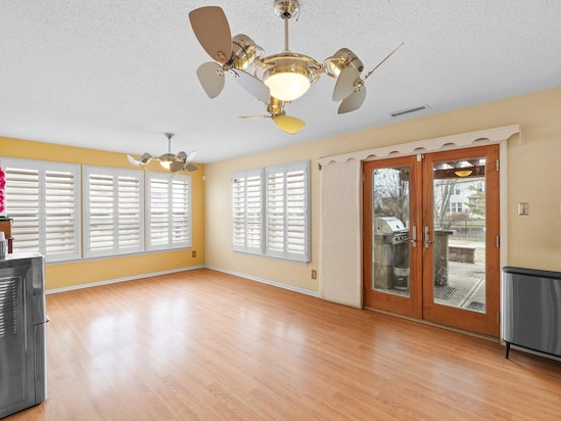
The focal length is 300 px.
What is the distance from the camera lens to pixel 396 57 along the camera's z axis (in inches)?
86.0

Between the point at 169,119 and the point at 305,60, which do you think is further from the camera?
the point at 169,119

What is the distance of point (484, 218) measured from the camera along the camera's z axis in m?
3.13

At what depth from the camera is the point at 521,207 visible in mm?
2882

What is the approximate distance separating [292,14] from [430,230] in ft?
9.24

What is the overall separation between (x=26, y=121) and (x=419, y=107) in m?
4.58

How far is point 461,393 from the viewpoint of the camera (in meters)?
2.19

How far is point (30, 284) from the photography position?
201 centimetres

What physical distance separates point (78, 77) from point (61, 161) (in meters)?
3.06

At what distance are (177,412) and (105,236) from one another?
13.8ft

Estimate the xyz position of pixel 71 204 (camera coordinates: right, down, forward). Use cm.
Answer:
(-347, -9, 492)

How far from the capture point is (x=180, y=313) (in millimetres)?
3892

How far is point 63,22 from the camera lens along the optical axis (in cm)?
176

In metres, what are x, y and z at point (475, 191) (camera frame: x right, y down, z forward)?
(2.08, -0.20, 3.20)

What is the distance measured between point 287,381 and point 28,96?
11.5ft

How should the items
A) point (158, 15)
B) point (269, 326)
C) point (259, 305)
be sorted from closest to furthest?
point (158, 15) → point (269, 326) → point (259, 305)

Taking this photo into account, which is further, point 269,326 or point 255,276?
point 255,276

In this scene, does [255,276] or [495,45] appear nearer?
[495,45]

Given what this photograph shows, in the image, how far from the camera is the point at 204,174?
6866mm

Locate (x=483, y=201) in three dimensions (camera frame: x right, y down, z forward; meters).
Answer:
(2.14, -0.09, 3.14)

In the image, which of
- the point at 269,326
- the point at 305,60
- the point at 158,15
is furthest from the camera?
the point at 269,326

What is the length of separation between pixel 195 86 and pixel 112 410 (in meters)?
2.58

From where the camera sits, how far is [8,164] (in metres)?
4.35
